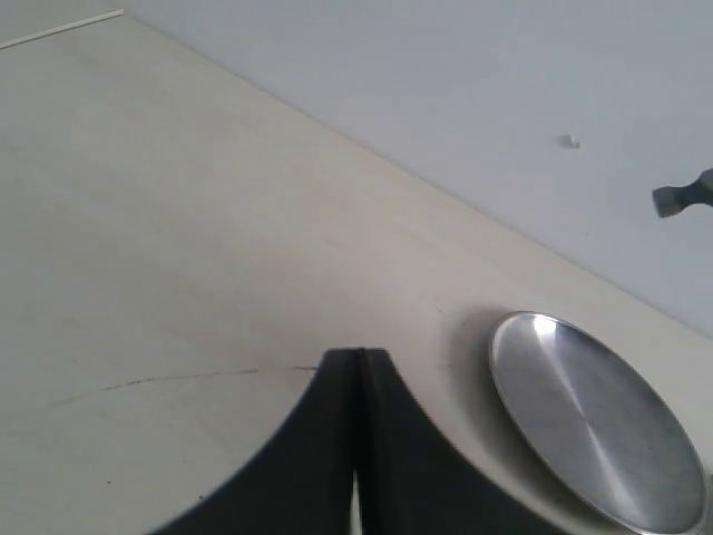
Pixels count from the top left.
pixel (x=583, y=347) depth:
0.509 m
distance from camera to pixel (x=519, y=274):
0.586 m
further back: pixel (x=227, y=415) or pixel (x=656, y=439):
Pixel (x=656, y=439)
